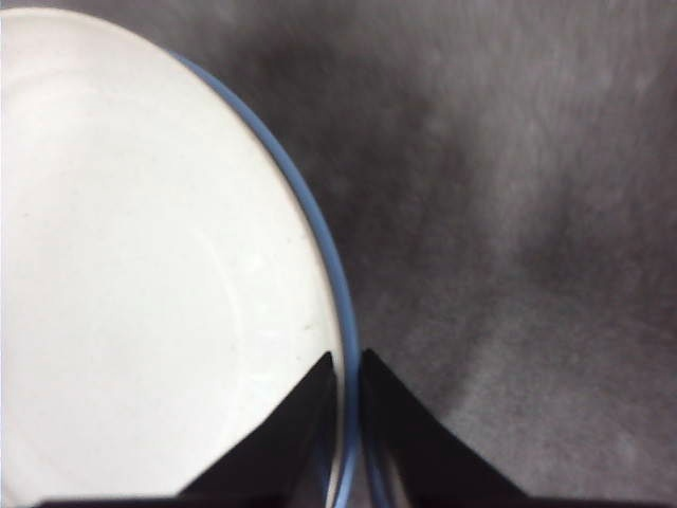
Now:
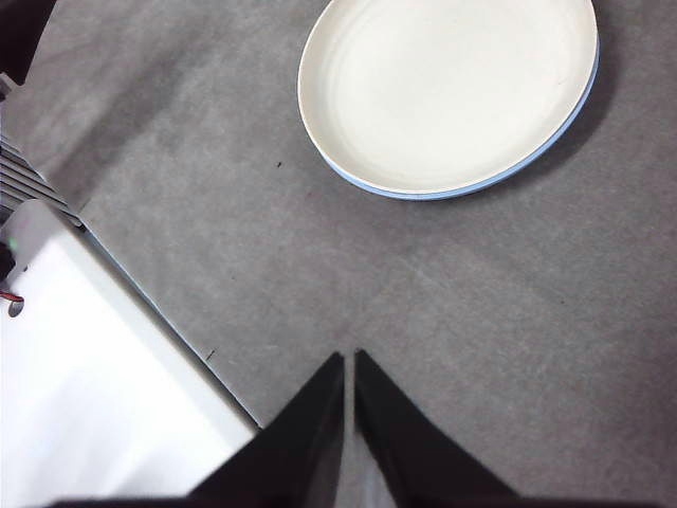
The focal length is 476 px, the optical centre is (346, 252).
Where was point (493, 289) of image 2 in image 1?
out of view
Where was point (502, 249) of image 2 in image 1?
out of view
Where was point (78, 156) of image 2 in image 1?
out of view
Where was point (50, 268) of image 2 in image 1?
out of view
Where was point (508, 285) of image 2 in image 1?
out of view
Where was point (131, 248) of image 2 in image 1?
out of view
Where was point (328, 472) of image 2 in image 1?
on the gripper
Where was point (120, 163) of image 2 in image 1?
out of view
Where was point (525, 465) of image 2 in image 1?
out of view
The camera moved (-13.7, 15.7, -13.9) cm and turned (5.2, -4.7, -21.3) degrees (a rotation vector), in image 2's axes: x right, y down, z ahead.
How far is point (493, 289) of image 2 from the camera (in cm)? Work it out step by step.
In image 1: out of view, so can't triangulate
Estimated depth ~ 29.2 cm
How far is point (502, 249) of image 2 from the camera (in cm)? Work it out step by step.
In image 1: out of view, so can't triangulate
Estimated depth ~ 29.8 cm
